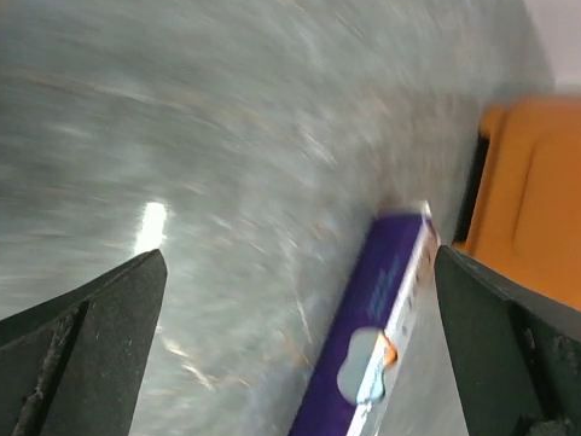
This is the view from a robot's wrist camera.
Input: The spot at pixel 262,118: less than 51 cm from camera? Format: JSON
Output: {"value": true}
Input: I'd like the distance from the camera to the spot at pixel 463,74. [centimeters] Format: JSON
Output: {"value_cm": 44.8}
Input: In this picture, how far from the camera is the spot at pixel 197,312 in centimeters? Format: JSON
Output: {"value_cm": 23.3}
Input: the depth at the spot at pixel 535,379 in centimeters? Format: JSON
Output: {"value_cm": 8.6}
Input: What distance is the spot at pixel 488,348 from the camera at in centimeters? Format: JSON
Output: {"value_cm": 10.7}
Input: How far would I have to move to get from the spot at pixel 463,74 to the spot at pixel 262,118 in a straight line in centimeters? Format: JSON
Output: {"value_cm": 28.8}
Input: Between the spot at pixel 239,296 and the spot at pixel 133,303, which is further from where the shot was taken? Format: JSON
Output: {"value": "spot at pixel 239,296"}
